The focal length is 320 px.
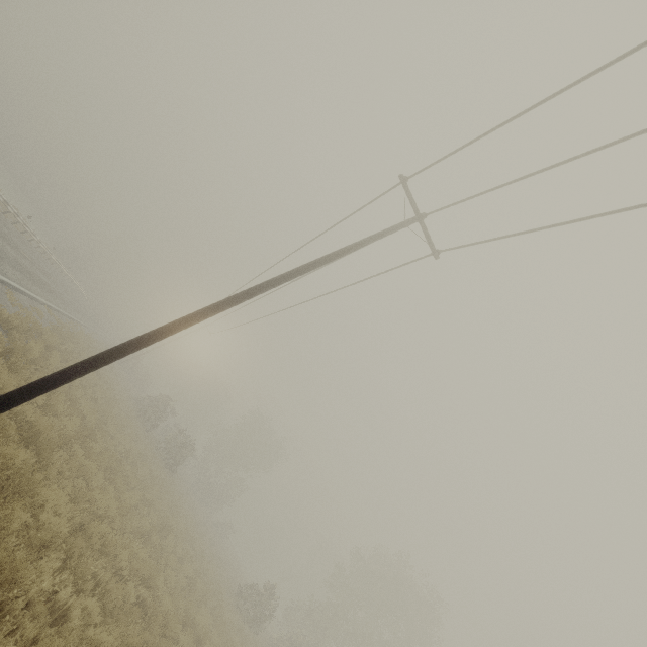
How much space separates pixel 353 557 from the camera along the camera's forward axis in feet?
110

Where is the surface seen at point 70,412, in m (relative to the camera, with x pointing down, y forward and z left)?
(3.09, 11.17, 8.75)

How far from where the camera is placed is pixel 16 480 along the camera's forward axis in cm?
573

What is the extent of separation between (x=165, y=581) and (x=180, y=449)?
19474mm

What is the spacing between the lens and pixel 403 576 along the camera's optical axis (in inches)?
1272

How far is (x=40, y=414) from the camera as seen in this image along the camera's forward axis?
809 centimetres

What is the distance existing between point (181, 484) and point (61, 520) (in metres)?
30.1

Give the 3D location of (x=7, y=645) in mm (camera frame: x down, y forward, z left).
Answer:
(4145, 4164, 4066)

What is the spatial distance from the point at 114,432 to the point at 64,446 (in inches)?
323

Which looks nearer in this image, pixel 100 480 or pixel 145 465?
pixel 100 480

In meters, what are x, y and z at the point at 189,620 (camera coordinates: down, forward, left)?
(9.31, 10.15, 4.20)

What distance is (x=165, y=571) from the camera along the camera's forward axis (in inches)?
429

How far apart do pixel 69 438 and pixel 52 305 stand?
15.2m

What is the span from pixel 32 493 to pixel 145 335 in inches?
145

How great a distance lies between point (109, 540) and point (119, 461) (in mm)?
5771

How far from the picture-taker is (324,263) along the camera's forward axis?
8.73 m

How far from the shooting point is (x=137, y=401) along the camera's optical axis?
3291 centimetres

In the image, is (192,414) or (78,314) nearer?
(78,314)

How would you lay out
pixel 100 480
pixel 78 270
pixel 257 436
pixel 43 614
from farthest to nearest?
pixel 78 270, pixel 257 436, pixel 100 480, pixel 43 614

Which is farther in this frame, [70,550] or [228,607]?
[228,607]

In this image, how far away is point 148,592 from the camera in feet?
28.7

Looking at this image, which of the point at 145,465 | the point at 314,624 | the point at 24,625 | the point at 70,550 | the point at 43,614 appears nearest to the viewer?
the point at 24,625

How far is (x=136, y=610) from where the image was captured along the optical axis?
6.93m
